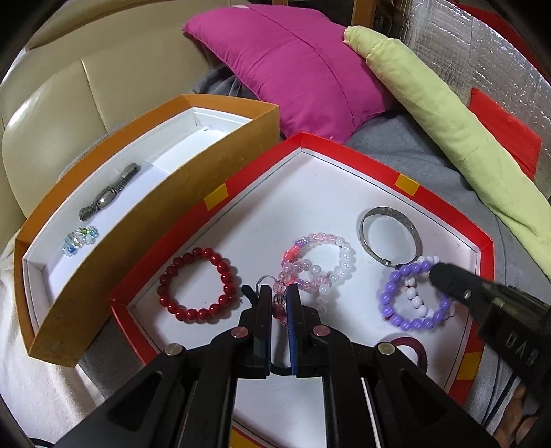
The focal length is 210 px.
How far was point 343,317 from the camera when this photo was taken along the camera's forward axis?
139 millimetres

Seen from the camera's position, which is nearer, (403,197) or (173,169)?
(403,197)

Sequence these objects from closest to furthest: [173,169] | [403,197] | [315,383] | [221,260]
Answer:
[315,383], [221,260], [403,197], [173,169]

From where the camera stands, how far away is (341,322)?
0.137 m

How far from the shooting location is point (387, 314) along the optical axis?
0.436ft

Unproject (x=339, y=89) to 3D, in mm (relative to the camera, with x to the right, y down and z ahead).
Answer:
(94, -216, 247)

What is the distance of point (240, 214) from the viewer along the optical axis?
19.3 cm

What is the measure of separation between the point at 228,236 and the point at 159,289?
7.4cm

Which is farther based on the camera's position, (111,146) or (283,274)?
(111,146)

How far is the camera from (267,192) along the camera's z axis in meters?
0.208

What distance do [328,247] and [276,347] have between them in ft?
0.290

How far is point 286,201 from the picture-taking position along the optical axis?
7.93 inches

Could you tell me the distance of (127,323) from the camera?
11.9 centimetres

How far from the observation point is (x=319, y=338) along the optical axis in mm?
74

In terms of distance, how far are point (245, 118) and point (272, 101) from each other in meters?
0.048

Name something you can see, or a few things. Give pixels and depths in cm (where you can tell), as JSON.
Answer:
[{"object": "orange box", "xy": [144, 220], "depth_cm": 14.1}, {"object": "green pillow", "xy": [447, 124]}, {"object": "red bead bracelet", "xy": [196, 284]}, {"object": "magenta cushion", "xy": [293, 69], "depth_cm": 22.7}, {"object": "small crystal bracelet", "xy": [80, 239]}, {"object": "metal watch", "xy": [110, 196], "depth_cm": 20.6}]

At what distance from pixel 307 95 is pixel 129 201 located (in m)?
0.263

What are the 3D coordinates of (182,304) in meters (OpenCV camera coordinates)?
(-0.071, 0.052, 0.146)
